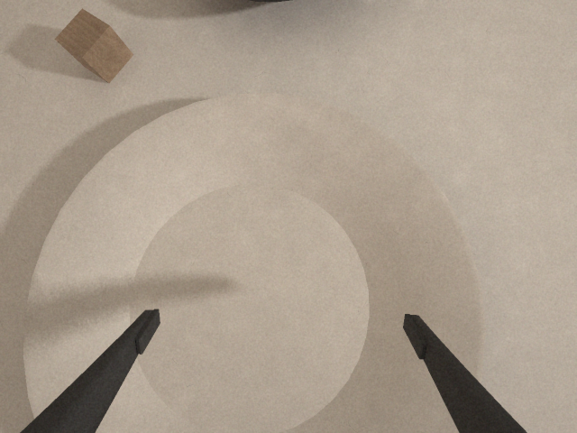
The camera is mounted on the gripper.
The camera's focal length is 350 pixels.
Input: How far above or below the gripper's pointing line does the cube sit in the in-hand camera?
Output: up 0.11 m
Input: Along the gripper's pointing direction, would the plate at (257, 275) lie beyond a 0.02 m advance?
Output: yes
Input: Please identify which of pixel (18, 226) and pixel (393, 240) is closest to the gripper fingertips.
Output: pixel (393, 240)
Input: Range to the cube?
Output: approx. 0.21 m
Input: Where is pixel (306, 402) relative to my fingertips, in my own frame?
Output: right 0.01 m, down 0.06 m, forward 0.02 m
